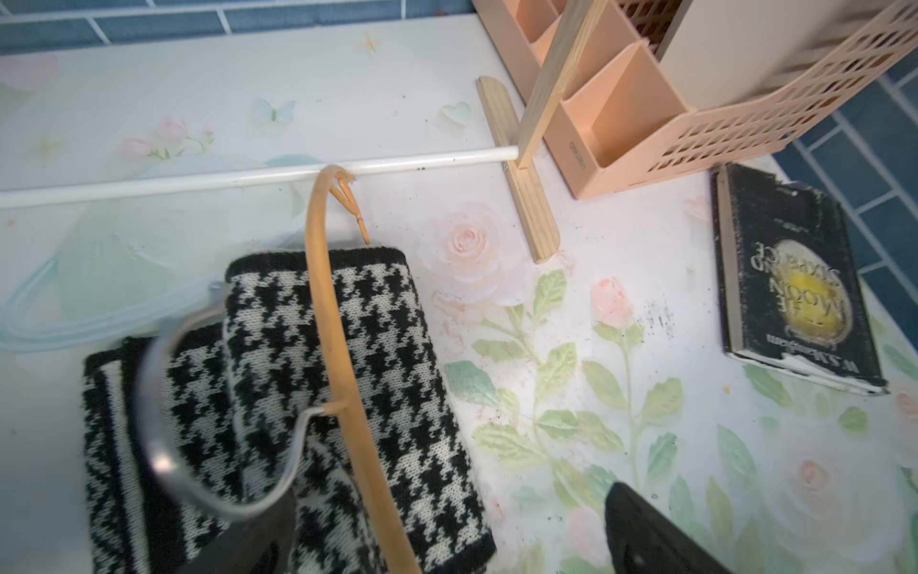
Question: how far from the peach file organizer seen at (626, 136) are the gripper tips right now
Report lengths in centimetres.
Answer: Roughly 36.1 cm.

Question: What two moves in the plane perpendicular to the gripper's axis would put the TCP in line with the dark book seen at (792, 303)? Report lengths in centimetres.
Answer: Move the gripper 34.5 cm to the right and 5.3 cm down.

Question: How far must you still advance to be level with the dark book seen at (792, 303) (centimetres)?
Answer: 22.6 cm more.

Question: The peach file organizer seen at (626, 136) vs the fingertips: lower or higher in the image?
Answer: In the image, the peach file organizer seen at (626, 136) appears higher than the fingertips.

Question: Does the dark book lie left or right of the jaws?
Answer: Hmm, right.

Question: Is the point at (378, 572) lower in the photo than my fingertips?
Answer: Yes.

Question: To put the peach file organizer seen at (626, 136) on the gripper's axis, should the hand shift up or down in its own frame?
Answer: It's up.

